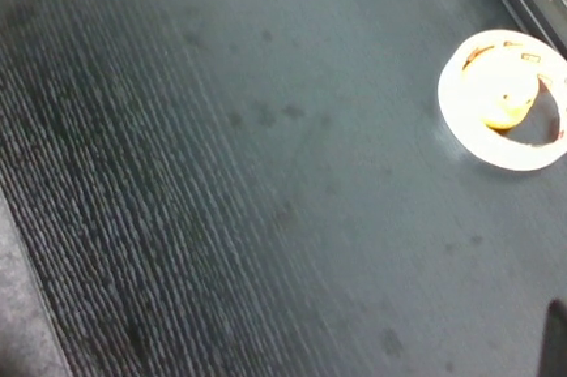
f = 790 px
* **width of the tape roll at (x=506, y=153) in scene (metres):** 0.091
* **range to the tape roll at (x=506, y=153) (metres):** 0.480
